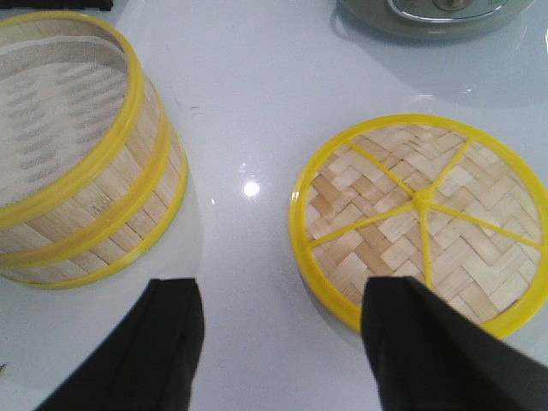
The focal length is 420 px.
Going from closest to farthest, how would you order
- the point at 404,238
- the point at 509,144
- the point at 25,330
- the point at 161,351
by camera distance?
1. the point at 161,351
2. the point at 404,238
3. the point at 25,330
4. the point at 509,144

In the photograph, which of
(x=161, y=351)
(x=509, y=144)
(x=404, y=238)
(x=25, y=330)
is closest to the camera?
(x=161, y=351)

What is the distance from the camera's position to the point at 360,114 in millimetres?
450

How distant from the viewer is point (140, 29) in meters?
0.56

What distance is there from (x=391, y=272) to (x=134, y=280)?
0.23 meters

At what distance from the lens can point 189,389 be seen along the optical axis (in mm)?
94

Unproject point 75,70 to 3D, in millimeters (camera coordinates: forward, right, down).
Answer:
(399, -183, -117)

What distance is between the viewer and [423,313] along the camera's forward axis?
0.09 m

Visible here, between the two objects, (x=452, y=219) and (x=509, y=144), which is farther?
(x=509, y=144)

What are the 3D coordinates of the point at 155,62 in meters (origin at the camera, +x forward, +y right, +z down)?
(0.526, -0.144, -0.166)

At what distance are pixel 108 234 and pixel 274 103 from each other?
9.06 inches

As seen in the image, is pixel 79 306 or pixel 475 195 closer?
pixel 475 195

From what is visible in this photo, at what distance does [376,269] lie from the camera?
0.33 metres

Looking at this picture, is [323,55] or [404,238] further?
[323,55]

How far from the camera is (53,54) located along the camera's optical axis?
1.297ft

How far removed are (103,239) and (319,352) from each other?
19.6cm

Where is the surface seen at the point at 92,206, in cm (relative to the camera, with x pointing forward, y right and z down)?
(31.2, -13.2, 0.8)

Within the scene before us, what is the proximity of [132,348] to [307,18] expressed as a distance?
1.714ft

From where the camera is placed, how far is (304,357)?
33.7 cm

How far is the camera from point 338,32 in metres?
0.51

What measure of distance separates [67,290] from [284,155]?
0.24 m

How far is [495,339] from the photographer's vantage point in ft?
0.26
